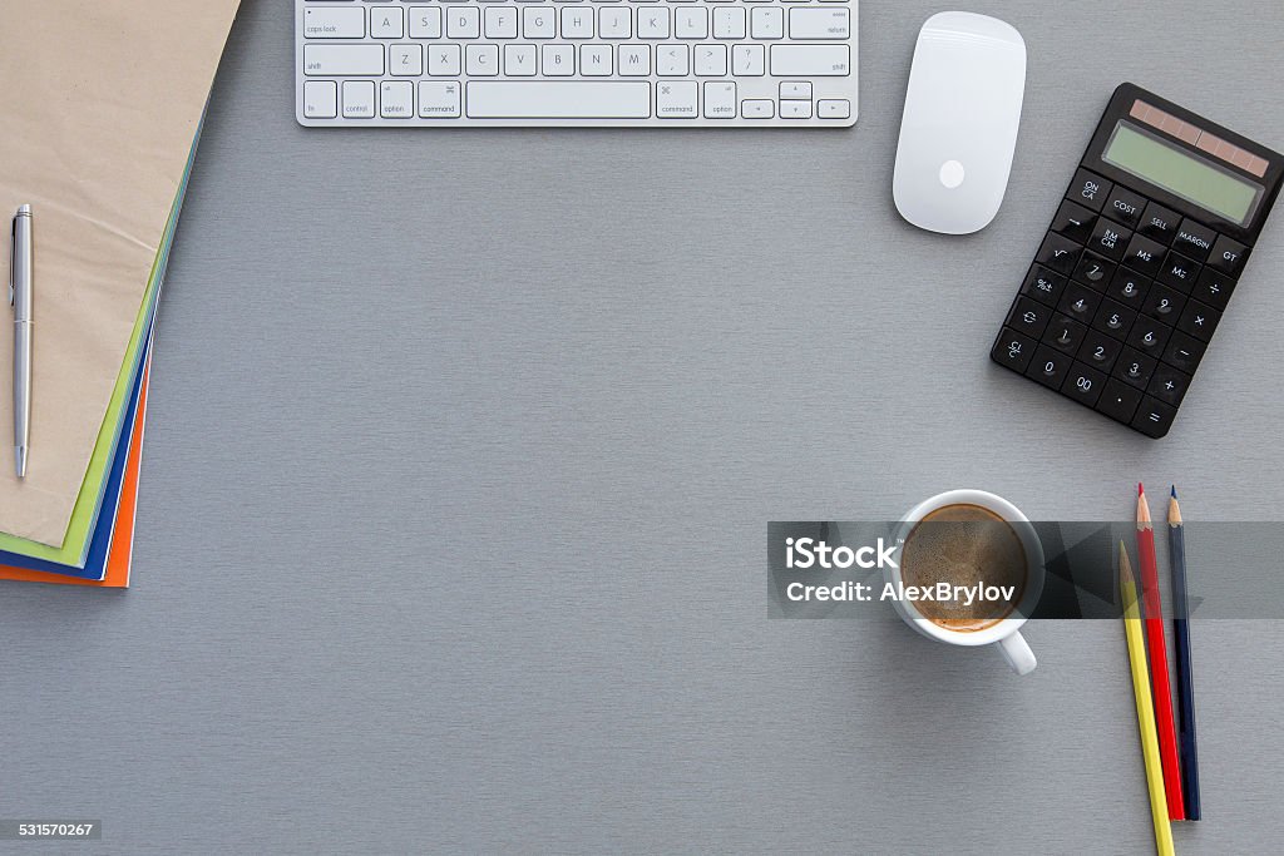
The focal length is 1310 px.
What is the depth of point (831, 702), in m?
0.661
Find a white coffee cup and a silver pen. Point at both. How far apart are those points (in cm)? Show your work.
White coffee cup: at (1022, 608), depth ≈ 63.8 cm
Silver pen: at (21, 334), depth ≈ 64.4 cm
Difference in the image plane ≈ 51.0 cm
Depth difference = 64.4 − 63.8 = 0.6 cm
Distance = √(difference in the image plane² + depth difference²) = √(51.0² + 0.6²) = 51.0 cm
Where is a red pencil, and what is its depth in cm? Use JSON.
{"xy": [1157, 656], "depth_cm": 65.8}
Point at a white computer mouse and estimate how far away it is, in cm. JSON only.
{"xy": [959, 122], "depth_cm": 66.2}
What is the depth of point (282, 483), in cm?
66.7
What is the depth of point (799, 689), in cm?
66.1
